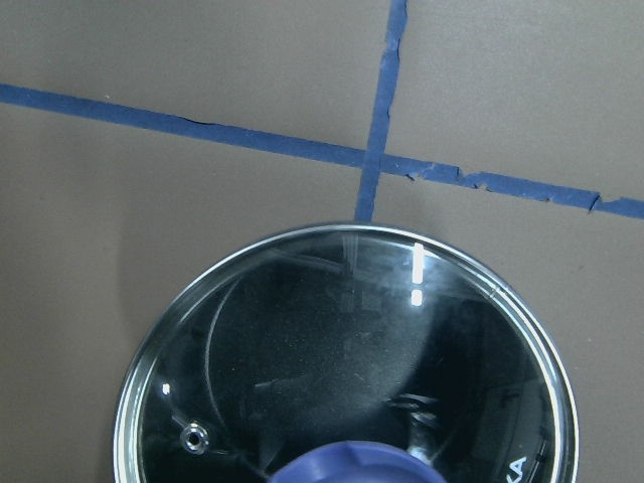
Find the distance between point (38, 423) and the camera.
26.6 centimetres

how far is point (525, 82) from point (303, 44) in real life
12.1 centimetres

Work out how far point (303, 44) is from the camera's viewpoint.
24.9 centimetres

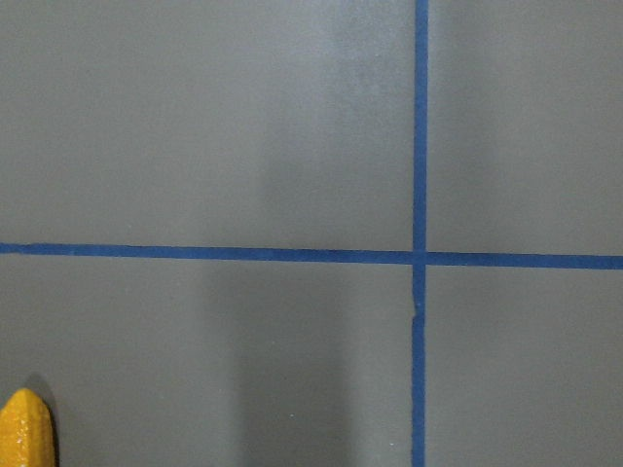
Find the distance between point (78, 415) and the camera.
37.7 centimetres

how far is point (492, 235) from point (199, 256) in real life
23.2 centimetres

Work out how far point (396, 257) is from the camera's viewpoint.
35.0 centimetres

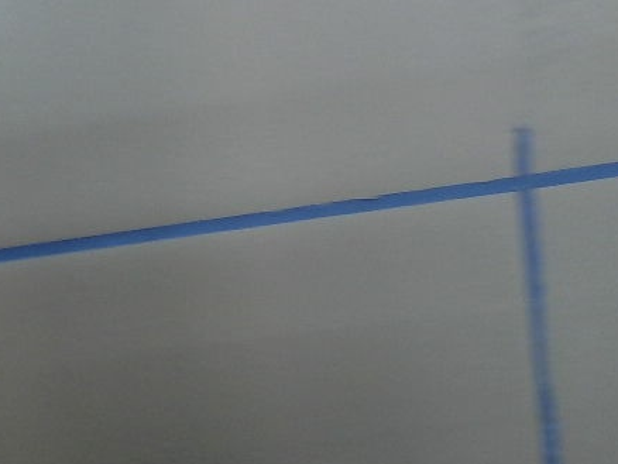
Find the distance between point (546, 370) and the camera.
44.5 centimetres

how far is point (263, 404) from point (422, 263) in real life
14.6 centimetres

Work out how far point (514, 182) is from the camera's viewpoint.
44.3 centimetres

